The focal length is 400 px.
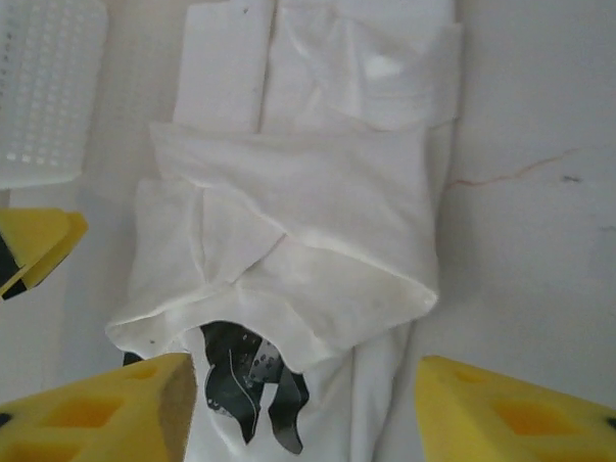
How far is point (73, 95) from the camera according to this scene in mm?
398

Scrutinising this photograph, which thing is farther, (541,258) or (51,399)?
(541,258)

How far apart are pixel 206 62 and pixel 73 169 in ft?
0.700

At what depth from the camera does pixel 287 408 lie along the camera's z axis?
21.0cm

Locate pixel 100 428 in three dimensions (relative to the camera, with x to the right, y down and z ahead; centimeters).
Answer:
(-3.2, 3.0, 6.1)

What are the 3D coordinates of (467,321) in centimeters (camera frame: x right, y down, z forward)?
(7.4, 4.2, 18.7)

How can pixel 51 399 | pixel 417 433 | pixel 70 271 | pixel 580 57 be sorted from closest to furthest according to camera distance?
pixel 51 399, pixel 580 57, pixel 417 433, pixel 70 271

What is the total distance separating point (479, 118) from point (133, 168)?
308 millimetres

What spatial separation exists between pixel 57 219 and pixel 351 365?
0.630ft

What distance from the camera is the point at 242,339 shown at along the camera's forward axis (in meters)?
0.232

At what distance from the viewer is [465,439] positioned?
0.069m

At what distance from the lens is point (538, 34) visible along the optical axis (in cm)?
17.6

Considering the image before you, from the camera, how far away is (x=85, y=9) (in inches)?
15.18

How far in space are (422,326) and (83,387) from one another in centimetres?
16.2

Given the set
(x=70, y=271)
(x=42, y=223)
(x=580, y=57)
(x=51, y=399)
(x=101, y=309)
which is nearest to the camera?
(x=51, y=399)

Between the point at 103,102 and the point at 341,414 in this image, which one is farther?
the point at 103,102

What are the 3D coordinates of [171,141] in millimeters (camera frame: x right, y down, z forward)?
(-111, -72, 322)

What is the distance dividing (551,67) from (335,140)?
10.4cm

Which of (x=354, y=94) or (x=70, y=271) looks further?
(x=70, y=271)

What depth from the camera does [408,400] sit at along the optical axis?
0.201 metres

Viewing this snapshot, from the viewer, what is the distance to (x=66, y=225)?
0.788 feet

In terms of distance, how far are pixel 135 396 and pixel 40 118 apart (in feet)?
1.312

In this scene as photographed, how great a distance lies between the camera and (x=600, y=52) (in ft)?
0.534
